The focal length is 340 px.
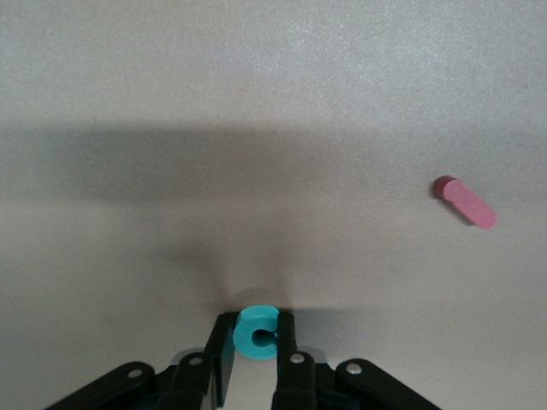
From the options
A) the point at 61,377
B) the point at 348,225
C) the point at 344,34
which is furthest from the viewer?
the point at 61,377

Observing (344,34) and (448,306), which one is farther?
(448,306)

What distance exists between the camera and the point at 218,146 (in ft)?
0.436

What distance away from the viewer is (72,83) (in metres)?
0.126

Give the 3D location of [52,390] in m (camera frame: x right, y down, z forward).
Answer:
(-0.112, 0.094, 0.168)

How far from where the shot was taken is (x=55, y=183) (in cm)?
13.7

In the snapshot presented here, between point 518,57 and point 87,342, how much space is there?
0.221 m

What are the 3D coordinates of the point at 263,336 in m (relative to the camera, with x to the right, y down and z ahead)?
(-0.005, 0.061, 0.155)

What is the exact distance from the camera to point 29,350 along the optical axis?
0.160 m

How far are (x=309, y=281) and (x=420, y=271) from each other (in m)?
0.050

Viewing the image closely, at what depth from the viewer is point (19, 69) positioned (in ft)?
0.407

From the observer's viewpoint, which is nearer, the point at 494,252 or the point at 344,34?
the point at 344,34

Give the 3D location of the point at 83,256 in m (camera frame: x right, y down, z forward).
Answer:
(-0.084, 0.023, 0.146)

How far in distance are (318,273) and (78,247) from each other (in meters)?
0.106

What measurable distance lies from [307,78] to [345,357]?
0.130m

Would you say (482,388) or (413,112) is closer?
(413,112)

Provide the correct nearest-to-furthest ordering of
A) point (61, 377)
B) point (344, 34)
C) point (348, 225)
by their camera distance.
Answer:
point (344, 34) < point (348, 225) < point (61, 377)

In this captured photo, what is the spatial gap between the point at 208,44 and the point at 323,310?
122 millimetres

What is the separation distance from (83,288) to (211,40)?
4.73 inches

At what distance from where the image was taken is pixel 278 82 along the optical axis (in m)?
0.126

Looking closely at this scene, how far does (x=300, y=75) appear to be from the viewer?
0.411ft

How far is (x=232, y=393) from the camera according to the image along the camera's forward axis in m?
0.169

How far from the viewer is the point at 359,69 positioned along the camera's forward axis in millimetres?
125
